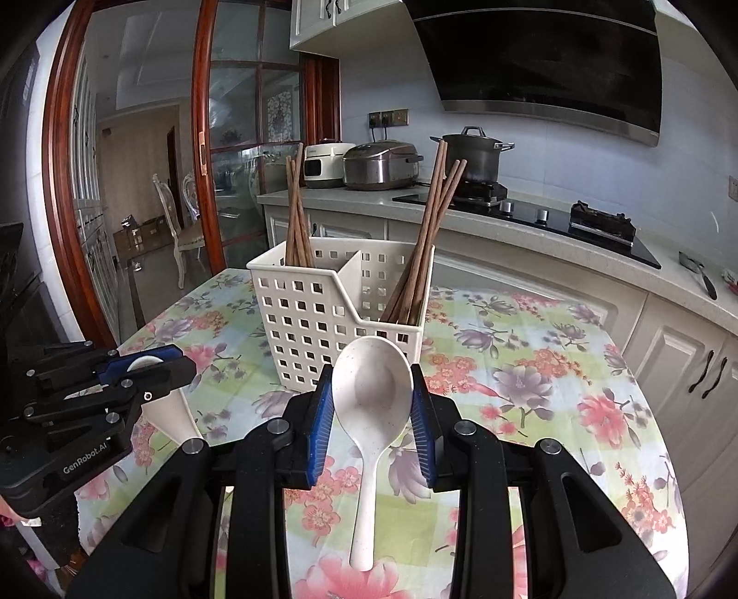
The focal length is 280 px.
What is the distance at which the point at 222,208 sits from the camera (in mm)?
1278

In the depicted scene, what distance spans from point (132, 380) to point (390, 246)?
0.776 feet

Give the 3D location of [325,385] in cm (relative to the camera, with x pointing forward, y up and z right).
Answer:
(10.7, -3.2, -1.8)

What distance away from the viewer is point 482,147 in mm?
745

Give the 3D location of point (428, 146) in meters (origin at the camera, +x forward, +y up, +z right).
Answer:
(1.202, 0.760, 0.276)

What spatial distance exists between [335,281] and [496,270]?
57.9 cm

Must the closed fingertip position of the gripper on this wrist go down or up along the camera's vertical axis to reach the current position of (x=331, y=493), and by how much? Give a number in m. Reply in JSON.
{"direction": "down", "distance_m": 0.118}

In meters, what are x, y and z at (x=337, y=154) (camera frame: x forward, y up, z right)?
(1.189, 0.700, -0.154)

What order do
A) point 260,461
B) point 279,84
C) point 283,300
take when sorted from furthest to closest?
point 279,84, point 283,300, point 260,461

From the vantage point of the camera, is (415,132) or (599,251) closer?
(599,251)

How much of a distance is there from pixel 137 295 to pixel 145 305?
0.43m

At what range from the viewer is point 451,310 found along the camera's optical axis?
44.4 cm

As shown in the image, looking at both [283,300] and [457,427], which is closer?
[457,427]

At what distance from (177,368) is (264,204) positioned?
126.9 centimetres

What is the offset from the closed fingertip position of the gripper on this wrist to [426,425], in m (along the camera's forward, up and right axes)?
(-0.045, -0.002, 0.017)

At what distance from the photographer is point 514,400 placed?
273 mm

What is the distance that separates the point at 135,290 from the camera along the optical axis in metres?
2.34

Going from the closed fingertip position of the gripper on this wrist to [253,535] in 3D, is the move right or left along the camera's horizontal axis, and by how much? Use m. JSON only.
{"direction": "left", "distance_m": 0.026}

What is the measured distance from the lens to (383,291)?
0.30 metres

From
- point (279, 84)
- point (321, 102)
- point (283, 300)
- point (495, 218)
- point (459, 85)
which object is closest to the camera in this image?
point (283, 300)

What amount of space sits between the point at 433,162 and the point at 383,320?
4.018 ft

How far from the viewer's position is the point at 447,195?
0.25 m

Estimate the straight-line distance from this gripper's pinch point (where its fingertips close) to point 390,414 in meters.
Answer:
0.02

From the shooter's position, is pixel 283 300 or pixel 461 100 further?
pixel 461 100

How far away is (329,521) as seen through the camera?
170 millimetres

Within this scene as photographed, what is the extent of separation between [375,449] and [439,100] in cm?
141.5

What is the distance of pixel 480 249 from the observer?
26.20 inches
